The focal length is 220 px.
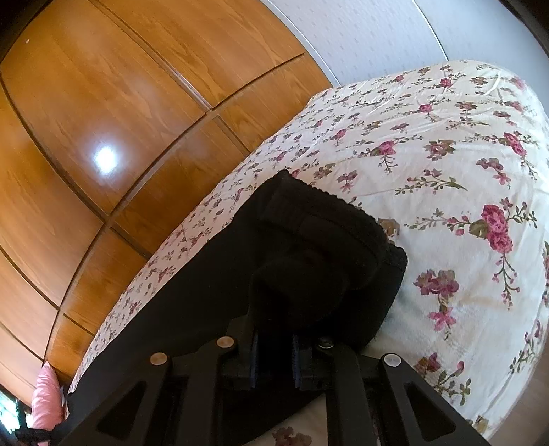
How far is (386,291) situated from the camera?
85 mm

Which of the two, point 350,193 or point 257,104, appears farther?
point 257,104

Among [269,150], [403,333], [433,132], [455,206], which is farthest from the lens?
[269,150]

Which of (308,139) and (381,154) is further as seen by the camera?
(308,139)

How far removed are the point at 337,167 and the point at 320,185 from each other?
30mm

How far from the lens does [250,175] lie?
15.26 inches

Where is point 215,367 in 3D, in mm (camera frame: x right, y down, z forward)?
(-20, 48, 59)

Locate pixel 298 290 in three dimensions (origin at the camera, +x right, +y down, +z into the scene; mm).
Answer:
(9, 25, 78)

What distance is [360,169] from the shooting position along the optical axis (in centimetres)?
18.7

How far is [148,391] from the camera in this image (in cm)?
4.4

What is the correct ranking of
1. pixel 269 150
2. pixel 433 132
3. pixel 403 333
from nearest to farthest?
pixel 403 333
pixel 433 132
pixel 269 150

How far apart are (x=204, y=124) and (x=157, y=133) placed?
12.5 cm

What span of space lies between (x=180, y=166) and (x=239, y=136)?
0.17 metres

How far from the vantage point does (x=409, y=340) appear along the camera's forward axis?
7.1 centimetres

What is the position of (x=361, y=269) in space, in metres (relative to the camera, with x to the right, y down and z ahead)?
(0.032, 0.017, 0.075)

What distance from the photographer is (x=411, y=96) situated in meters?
0.23

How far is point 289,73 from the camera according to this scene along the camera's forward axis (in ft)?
1.84

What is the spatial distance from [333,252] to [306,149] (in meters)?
0.28

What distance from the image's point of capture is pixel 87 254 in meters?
0.43

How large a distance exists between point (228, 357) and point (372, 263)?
0.212 feet

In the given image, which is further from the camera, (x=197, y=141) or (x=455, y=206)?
(x=197, y=141)

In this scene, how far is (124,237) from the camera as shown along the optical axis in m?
0.48

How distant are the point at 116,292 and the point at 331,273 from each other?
657mm
